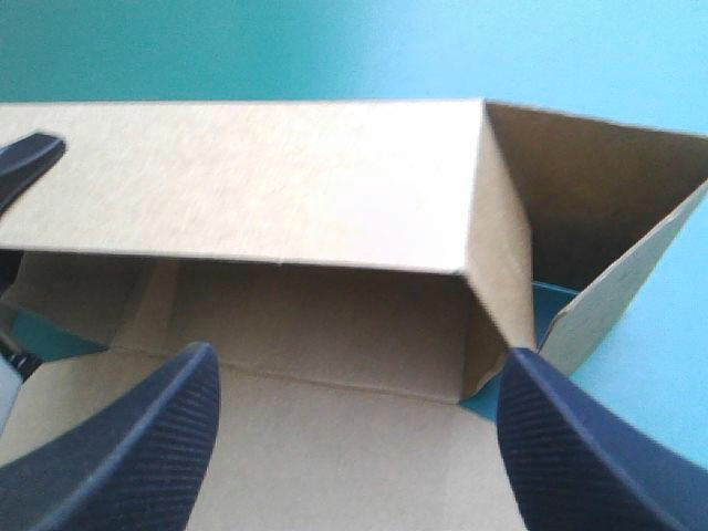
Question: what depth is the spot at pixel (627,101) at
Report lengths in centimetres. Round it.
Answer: ~44 cm

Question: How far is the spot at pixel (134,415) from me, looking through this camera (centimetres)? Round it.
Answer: ~9 cm

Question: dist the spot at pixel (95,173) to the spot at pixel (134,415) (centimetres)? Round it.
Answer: ~19 cm

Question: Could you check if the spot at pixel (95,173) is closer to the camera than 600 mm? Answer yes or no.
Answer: yes

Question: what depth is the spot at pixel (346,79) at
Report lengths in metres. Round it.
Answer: ~0.52 m

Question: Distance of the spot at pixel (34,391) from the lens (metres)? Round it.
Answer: ~0.42 m

